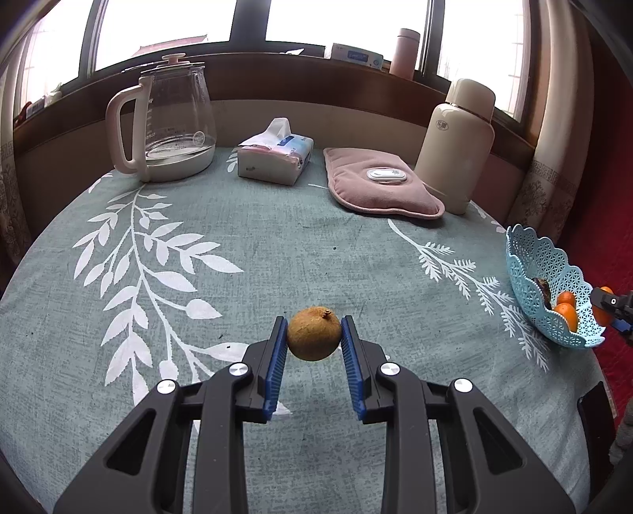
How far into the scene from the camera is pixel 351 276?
0.718 feet

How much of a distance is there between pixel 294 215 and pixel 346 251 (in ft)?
0.239

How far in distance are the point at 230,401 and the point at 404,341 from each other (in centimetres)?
14.6

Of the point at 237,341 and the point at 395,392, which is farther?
the point at 237,341

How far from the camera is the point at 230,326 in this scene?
6.32 inches

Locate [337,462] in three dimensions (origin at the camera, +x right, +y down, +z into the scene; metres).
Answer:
(0.013, 0.112, 0.101)

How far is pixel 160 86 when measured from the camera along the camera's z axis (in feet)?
0.764

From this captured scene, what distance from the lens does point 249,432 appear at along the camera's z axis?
0.355 ft

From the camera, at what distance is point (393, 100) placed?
1.571 ft

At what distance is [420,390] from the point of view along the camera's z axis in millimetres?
66

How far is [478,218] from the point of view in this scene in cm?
38.3

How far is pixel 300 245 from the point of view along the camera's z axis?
0.240 m

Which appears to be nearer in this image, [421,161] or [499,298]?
[499,298]

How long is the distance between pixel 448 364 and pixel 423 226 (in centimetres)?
20.0

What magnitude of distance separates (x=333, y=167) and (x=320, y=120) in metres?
0.205

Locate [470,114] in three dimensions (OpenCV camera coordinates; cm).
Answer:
(25.3, -23.7, 28.1)

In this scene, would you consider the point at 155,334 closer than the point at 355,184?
Yes

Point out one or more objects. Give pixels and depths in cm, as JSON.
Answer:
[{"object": "table", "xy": [245, 253], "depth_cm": 21.8}, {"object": "tissue pack", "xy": [275, 158], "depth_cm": 31.9}, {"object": "cream flask", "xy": [455, 146], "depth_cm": 31.8}]
